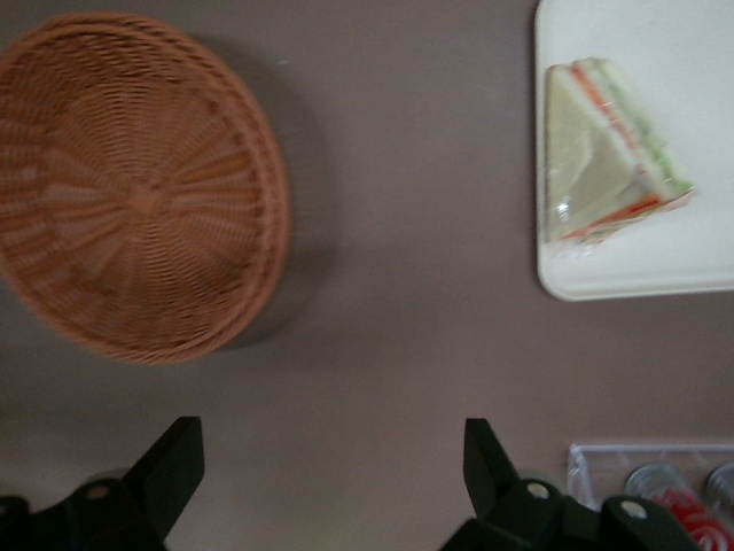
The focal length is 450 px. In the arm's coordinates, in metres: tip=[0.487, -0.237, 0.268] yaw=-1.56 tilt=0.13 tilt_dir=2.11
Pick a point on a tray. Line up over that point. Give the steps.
Tray: at (688, 231)
Spot straight below the gripper: (387, 271)
Error right in the picture ~ 0.263 m
Error up in the picture ~ 0.041 m
Picture right, in the arm's axes = (cos(yaw), sin(yaw)) = (cos(-1.56), sin(-1.56)) = (0.011, -1.000)
Picture up, in the arm's axes = (-sin(yaw), cos(yaw)) = (1.000, 0.011)
Move = error right * picture right + error up * picture up = 0.263 * (0.011, -1.000) + 0.041 * (1.000, 0.011) = (0.044, -0.263) m
Target = tip + move = (0.487, -0.237) + (0.044, -0.263) = (0.531, -0.500) m
Distance to move = sqrt(0.044**2 + (-0.263)**2) = 0.267 m
Lined up before moving (within 0.02 m)? 0.267 >= 0.02, so no
